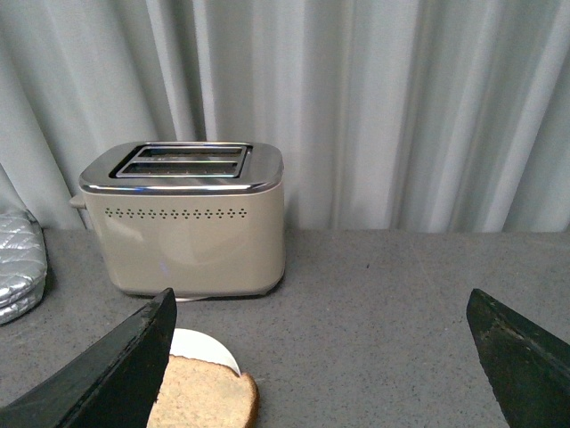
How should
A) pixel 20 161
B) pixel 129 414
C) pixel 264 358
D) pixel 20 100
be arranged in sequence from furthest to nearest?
pixel 20 161, pixel 20 100, pixel 264 358, pixel 129 414

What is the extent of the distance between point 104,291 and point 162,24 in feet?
1.283

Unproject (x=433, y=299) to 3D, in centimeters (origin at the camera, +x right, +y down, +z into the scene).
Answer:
(20.9, 11.4, 49.9)

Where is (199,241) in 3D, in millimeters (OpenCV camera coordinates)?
(-106, 28, 435)

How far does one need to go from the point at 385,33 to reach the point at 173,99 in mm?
329

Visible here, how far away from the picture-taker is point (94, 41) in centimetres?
49.3

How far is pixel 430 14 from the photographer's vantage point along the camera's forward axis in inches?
19.89

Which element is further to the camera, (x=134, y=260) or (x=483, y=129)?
(x=483, y=129)

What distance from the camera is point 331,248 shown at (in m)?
0.608

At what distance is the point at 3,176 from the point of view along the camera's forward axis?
1.981ft

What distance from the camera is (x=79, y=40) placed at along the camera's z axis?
49.6 cm

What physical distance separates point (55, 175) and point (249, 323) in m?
0.441

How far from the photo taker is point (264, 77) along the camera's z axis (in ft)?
1.889

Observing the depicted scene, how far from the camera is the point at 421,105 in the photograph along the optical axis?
584 mm

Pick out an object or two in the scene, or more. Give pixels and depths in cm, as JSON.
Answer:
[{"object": "bread", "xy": [203, 404], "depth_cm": 34.4}, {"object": "toaster", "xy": [191, 232], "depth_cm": 42.8}]

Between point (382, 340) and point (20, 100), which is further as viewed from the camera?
point (20, 100)

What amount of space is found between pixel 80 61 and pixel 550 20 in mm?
659

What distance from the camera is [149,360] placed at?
0.271 ft
